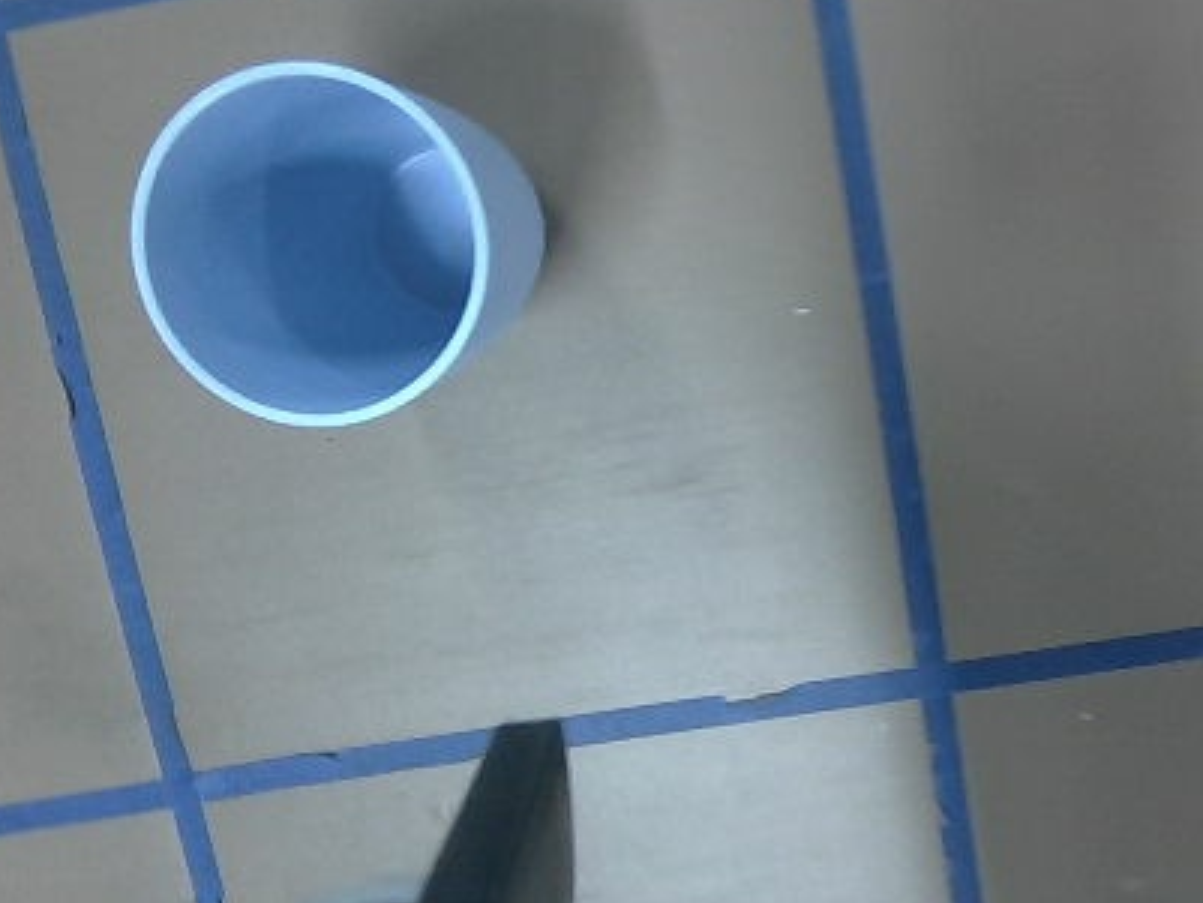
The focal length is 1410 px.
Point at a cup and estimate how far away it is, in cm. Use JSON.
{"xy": [337, 232], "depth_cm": 39.6}
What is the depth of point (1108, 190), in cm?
39.4
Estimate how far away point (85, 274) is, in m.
0.42
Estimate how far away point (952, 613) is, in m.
0.42
